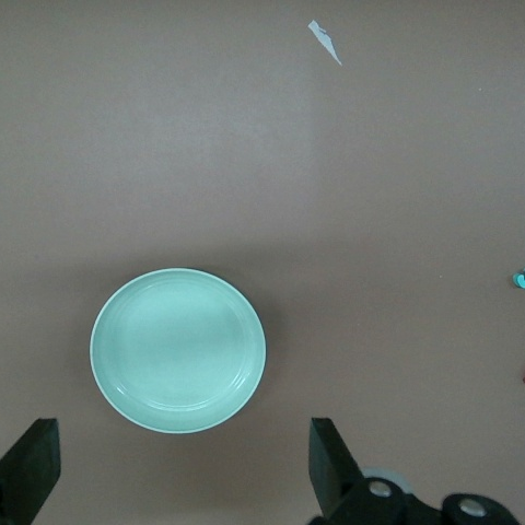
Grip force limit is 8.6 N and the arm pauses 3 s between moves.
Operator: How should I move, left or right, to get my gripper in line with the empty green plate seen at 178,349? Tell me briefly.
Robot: My answer: left.
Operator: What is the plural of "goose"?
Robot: The plural of "goose" is "geese".
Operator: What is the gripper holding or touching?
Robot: The gripper isn't holding or touching anything.
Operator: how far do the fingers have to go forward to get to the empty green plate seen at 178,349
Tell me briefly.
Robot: About 328 millimeters, forward only.
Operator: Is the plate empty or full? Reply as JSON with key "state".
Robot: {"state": "empty"}
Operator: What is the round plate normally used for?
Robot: Serving or holding food
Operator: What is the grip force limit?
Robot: The grip force limit is 8.6 N.
